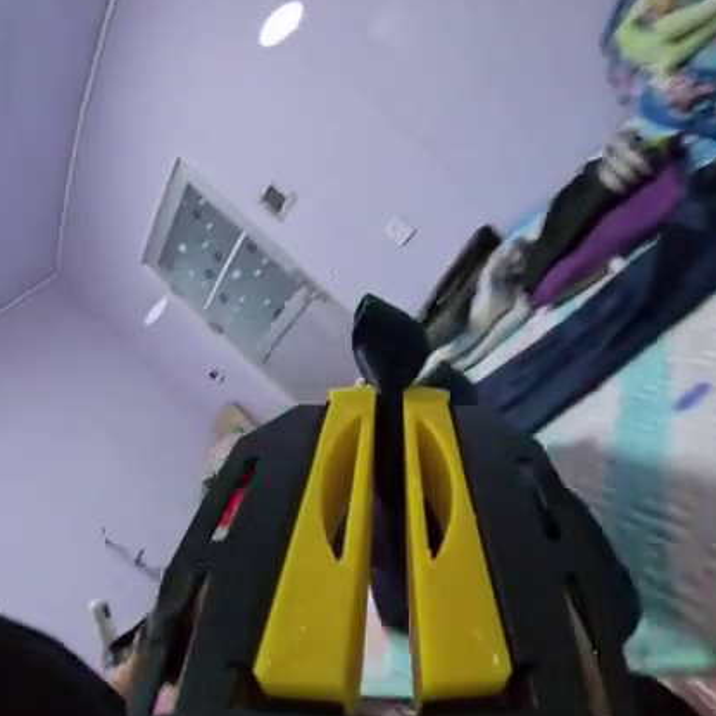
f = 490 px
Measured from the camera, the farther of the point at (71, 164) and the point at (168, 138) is the point at (71, 164).
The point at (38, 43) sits 5.6 ft from the camera.
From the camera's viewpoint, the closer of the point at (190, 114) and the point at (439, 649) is the point at (439, 649).
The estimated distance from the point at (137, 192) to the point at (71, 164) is 2.0 ft.
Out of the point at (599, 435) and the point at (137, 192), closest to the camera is the point at (599, 435).
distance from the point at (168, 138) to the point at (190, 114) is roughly 0.7 ft
